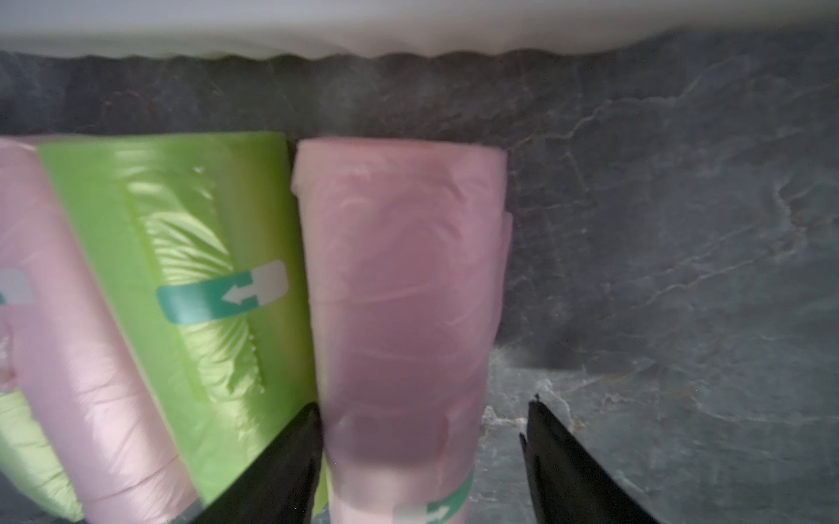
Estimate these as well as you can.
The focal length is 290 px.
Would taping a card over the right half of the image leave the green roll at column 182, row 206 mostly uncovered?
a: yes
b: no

a

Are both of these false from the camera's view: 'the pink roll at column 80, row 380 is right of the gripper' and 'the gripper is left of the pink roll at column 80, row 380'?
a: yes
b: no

a

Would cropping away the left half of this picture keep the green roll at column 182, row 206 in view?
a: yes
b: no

b

